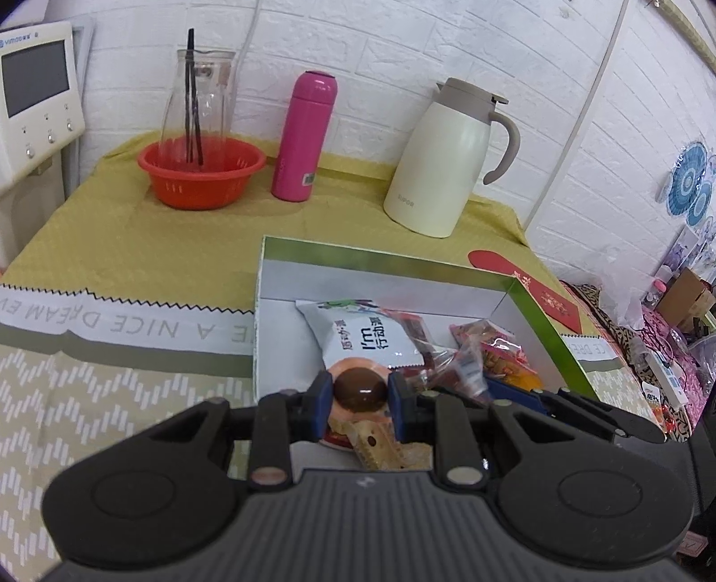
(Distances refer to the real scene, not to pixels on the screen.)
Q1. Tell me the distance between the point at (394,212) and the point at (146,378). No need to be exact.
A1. 44 centimeters

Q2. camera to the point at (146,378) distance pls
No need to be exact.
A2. 20 centimeters

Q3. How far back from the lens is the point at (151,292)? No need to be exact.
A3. 26 centimeters

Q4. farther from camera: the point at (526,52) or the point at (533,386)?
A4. The point at (526,52)

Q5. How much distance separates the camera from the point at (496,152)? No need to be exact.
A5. 59 centimeters

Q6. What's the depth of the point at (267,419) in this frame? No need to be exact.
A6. 8 centimeters

